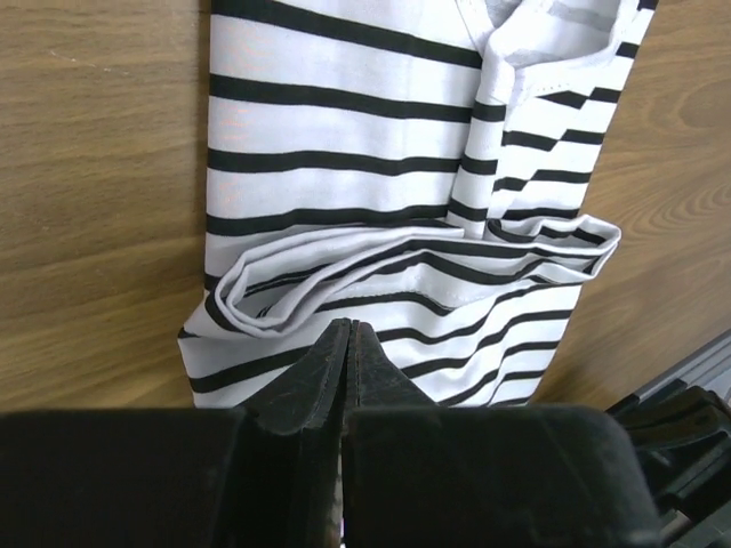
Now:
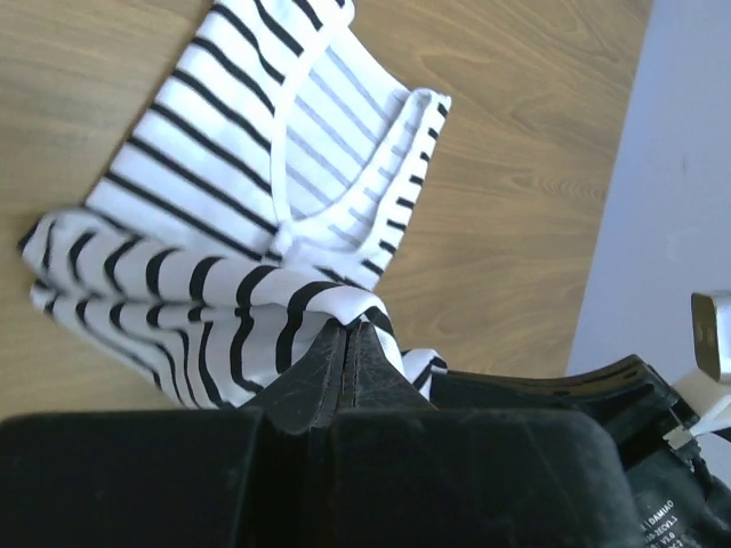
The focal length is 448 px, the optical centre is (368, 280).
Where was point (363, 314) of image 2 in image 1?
moved
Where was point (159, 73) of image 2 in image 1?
out of view
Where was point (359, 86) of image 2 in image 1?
out of view
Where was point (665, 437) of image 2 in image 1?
moved
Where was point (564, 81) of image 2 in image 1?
out of view
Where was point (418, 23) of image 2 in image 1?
out of view
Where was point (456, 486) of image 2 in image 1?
on the gripper
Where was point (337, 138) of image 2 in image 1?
out of view
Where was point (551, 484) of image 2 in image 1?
on the gripper
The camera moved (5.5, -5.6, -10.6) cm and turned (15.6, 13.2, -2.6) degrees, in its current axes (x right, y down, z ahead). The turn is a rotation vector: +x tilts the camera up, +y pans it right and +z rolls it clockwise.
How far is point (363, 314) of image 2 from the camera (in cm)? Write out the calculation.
Match in image 1: it moved, so can't triangulate
Depth by eye ≈ 14.4 cm
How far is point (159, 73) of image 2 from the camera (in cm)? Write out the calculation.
Match in image 1: out of view, so can't triangulate
Depth by eye ≈ 20.3 cm
